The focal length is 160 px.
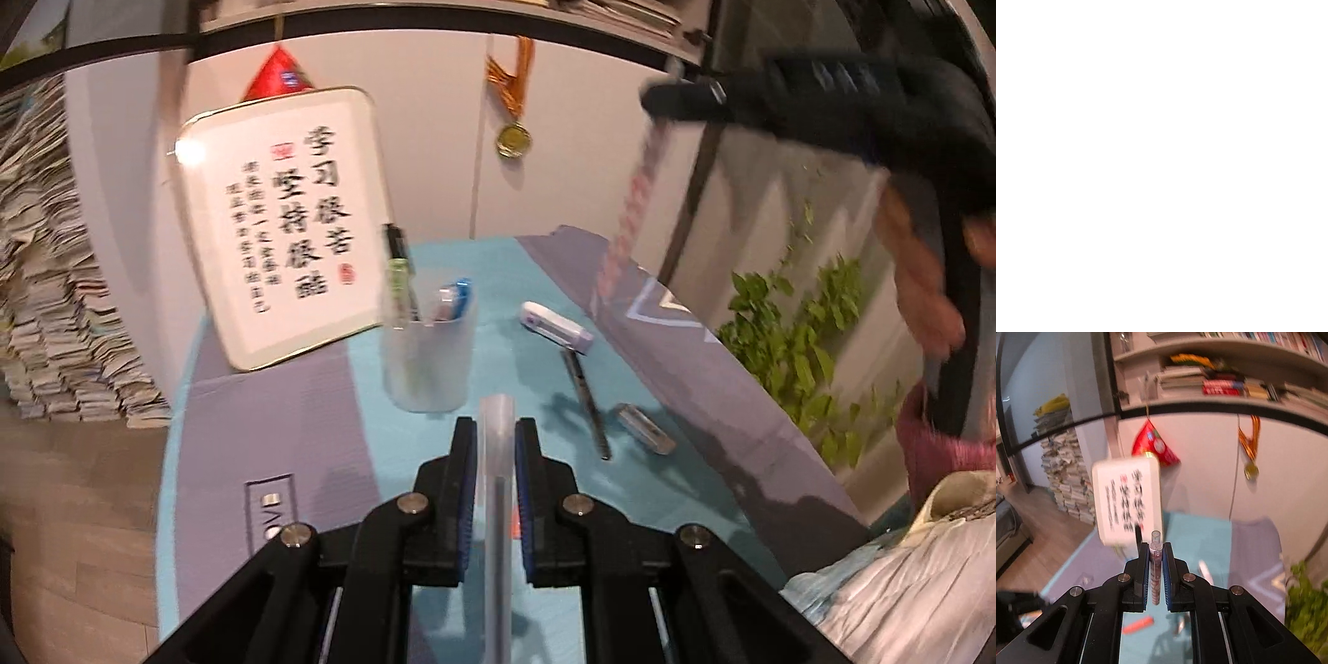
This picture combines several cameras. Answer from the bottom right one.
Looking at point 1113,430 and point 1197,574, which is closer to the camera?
point 1197,574

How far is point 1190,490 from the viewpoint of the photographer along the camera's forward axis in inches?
27.25

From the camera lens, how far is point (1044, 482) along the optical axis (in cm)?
214.1

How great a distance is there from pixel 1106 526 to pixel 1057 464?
104.6 cm

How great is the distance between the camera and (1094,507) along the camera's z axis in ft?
3.778

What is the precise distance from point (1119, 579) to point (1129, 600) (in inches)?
0.53

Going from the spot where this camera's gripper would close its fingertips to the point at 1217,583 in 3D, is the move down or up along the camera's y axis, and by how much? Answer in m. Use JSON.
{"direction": "down", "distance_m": 0.145}

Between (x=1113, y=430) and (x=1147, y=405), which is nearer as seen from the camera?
(x=1147, y=405)

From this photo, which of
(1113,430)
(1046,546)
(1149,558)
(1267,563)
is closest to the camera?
(1149,558)

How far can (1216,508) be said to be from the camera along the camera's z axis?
68.3 cm

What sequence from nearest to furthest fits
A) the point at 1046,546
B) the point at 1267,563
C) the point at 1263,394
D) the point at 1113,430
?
1. the point at 1267,563
2. the point at 1263,394
3. the point at 1113,430
4. the point at 1046,546

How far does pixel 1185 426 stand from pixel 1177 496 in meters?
0.325

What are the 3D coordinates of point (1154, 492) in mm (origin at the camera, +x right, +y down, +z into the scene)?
(-19, -12, 391)

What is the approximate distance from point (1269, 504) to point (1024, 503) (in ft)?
10.288

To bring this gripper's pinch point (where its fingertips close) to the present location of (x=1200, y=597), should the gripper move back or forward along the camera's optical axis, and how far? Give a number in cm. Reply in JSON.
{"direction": "back", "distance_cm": 6.6}

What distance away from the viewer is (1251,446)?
470 millimetres

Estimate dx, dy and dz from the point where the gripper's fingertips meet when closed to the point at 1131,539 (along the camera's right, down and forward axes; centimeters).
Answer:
(-7.9, 7.2, 29.0)

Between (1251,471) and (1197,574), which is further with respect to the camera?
(1251,471)

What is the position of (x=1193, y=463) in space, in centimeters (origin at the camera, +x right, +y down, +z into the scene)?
(12.7, -13.9, 61.7)

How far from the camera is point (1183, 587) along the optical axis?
0.238ft

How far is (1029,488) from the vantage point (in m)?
2.463

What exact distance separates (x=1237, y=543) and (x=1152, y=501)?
0.258 m

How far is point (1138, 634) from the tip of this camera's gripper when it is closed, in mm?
238

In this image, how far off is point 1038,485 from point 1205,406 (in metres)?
3.158

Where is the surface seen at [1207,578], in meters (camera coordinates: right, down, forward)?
(0.097, 0.168, 0.291)

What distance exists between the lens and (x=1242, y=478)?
0.557m

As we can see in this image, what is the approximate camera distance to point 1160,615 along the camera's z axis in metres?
0.251
